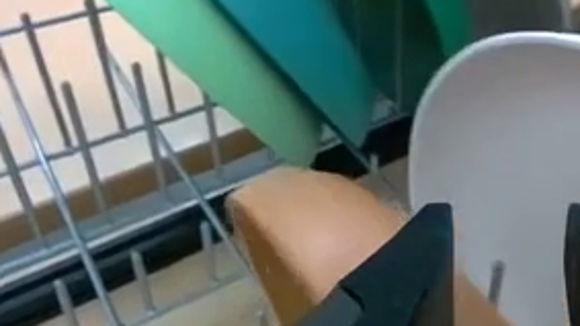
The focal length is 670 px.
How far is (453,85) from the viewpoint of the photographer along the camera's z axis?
213 millimetres

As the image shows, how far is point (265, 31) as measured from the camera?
25.7 cm

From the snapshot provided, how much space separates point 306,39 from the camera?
27.2 cm

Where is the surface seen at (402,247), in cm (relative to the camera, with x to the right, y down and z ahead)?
(1.5, 1.1, 8.7)

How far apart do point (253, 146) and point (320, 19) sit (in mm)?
195

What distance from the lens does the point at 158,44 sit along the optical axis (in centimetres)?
24.5

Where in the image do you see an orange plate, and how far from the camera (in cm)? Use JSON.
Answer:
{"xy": [310, 240], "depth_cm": 14.9}

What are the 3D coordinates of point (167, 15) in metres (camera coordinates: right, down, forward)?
(-0.041, -0.052, 0.243)

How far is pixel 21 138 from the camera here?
19.86 inches

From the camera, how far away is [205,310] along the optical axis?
393mm

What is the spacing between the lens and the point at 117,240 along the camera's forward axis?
411mm

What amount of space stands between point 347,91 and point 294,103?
3.1 cm

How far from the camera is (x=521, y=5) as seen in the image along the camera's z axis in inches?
13.08
